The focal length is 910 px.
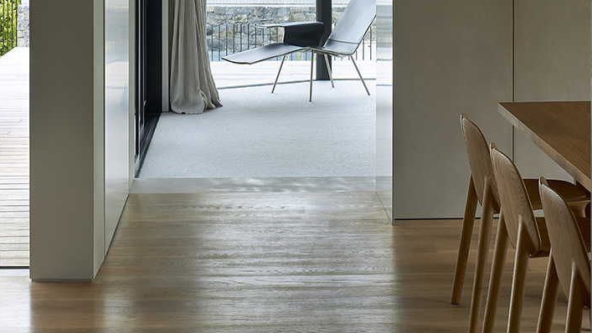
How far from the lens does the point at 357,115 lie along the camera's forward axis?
7.06 meters

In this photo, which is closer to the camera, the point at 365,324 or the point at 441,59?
the point at 365,324

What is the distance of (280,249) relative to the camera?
12.3 feet

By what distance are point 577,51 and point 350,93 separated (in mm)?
4015

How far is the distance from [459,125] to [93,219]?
176 centimetres

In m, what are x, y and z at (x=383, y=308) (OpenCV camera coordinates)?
(0.30, 0.48, 3.08)

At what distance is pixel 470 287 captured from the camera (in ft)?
10.9

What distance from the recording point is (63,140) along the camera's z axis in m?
3.26

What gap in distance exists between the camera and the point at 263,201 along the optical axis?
4.52 metres

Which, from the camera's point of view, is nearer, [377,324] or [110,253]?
[377,324]

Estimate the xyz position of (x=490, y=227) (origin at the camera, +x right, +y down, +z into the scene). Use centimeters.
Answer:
(61, 19, 288)

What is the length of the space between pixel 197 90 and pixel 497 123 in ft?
11.4

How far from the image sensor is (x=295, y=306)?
3.09 metres

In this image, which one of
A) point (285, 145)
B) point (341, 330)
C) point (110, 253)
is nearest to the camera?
point (341, 330)

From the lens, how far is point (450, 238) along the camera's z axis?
394 centimetres

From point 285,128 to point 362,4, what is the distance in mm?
2028

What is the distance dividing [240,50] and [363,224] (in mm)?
4880

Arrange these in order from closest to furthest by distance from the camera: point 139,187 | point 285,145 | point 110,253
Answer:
point 110,253
point 139,187
point 285,145

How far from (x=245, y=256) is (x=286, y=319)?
2.31ft

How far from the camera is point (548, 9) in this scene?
4.11 metres

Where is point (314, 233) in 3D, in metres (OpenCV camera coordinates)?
(0.08, 0.29, 3.99)

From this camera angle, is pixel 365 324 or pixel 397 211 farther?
pixel 397 211

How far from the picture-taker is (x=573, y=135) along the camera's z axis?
8.84 ft
